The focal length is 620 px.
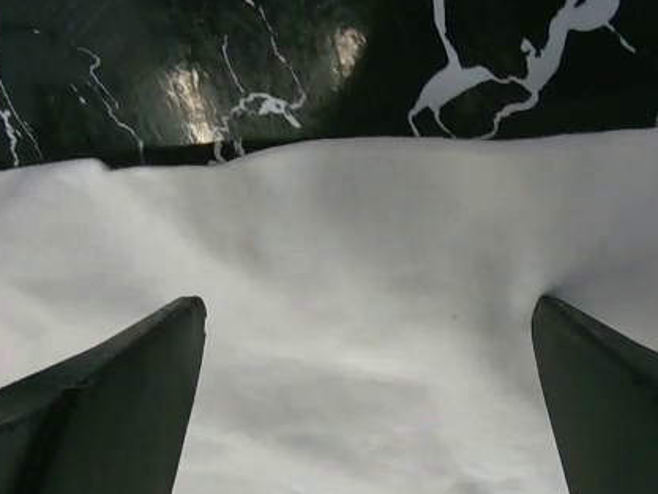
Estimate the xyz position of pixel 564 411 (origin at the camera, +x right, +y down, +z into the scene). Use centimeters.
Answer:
(4.7, 3.3, 12.2)

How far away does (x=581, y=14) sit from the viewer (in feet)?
0.361

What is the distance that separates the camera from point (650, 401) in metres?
0.084

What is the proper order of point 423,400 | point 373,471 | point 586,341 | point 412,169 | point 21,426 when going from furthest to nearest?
point 373,471 → point 423,400 → point 412,169 → point 586,341 → point 21,426

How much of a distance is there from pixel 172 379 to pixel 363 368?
0.061 m

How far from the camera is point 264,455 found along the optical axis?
0.671 feet

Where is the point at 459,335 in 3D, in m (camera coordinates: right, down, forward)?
(0.033, 0.022, 0.156)

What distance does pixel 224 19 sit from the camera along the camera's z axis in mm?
138

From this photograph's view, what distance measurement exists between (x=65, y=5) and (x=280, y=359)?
107 millimetres

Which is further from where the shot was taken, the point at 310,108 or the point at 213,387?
the point at 213,387

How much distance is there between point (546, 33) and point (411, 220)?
52 millimetres

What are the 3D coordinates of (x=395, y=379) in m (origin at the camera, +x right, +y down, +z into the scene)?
(0.018, 0.036, 0.170)

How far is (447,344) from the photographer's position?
0.522 feet

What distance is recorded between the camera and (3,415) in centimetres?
8.1

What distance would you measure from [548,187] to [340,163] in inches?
1.88

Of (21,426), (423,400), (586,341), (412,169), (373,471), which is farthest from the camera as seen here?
(373,471)

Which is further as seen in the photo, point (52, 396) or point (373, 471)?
point (373, 471)

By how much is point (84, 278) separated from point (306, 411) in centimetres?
8.0

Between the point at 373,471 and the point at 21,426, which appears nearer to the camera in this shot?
the point at 21,426

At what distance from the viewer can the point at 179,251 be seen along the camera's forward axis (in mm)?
177

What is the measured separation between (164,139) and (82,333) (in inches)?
3.25

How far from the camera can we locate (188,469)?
0.223m

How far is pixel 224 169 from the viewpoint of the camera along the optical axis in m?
0.159
